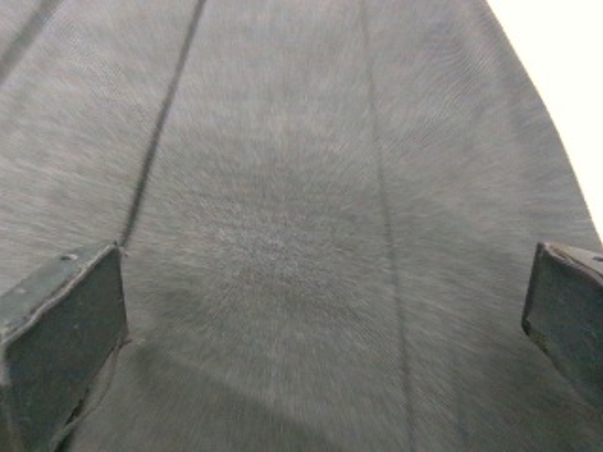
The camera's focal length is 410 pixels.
From this vantage point, how far off is the point at (112, 407)? 8.8 centimeters
i need the depth for the point at (57, 268) 7.1 centimeters
What depth does the camera see the point at (97, 262) at? 7.5 centimeters
I want to know how far the point at (51, 234) is from the camera. 10.7 centimeters
What distance separates the point at (104, 415) from the camera? 8.7 centimeters
What distance is there between the point at (104, 415) and the point at (112, 407)? 0.2 centimeters
